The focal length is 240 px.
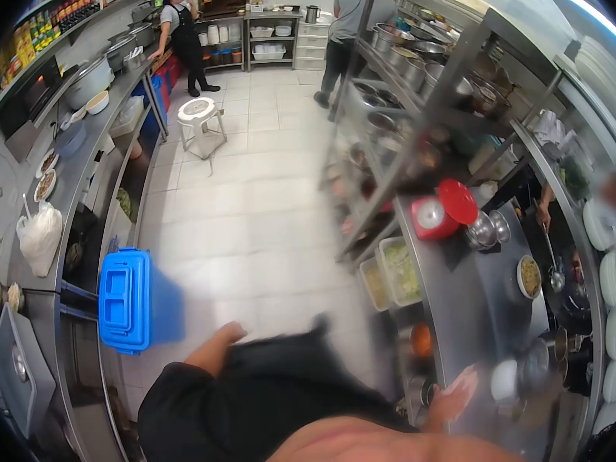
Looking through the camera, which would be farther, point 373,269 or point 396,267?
point 373,269

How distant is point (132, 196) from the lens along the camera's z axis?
149.1 cm

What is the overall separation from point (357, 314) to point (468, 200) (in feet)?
3.245

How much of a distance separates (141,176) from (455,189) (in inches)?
84.42

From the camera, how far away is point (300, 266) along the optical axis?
150.5 cm

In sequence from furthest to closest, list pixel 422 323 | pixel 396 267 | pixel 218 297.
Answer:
pixel 218 297, pixel 396 267, pixel 422 323

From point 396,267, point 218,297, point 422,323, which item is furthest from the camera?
point 218,297

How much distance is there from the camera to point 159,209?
1.700 meters

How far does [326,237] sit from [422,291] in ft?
3.279

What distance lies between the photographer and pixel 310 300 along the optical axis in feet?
4.651

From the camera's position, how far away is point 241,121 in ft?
7.292

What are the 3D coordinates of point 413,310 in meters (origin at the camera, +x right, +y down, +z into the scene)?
(0.446, 0.338, 0.888)

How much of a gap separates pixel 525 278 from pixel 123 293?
5.699 feet

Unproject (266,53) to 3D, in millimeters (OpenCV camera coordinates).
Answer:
(-594, -2465, 2572)

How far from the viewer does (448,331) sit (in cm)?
60.9

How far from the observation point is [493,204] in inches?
31.86

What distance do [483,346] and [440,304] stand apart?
0.258 m

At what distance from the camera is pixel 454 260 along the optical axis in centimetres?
72.7

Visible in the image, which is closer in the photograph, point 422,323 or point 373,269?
point 422,323

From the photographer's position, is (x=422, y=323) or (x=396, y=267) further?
(x=396, y=267)

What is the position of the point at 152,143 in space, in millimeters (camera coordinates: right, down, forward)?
(-1441, -805, 1730)

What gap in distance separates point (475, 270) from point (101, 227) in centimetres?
188.0

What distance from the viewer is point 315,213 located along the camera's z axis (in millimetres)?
1788
